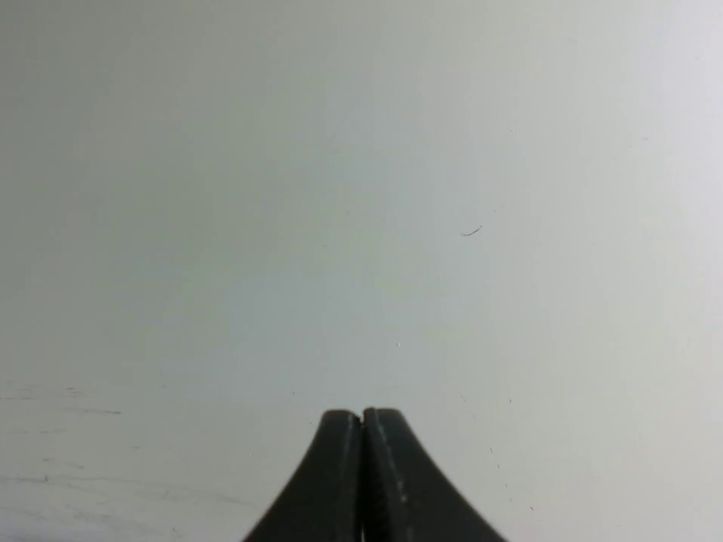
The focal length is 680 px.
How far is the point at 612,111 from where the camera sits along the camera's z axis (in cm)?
56.5

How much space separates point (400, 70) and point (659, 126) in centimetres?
21.4

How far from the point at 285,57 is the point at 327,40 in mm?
37

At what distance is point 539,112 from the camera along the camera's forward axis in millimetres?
565

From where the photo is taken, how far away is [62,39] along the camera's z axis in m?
0.576

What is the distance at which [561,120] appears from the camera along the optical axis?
56.5 centimetres

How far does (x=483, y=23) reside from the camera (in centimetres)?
56.3

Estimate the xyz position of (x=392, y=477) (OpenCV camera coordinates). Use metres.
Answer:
(0.004, 0.027, 0.090)

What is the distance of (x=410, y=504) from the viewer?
83 mm

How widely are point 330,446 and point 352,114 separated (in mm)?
494

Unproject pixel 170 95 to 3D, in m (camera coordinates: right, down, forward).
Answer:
(-0.161, -0.148, 0.575)

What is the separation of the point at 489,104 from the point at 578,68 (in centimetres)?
7.6

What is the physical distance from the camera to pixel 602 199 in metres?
0.567

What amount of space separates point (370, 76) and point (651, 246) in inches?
10.50

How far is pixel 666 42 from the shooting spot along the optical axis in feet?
1.836

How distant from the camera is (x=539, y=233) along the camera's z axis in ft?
1.862

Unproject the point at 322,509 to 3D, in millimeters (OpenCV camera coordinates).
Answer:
(-5, 29, 82)

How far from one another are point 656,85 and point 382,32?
0.224 metres
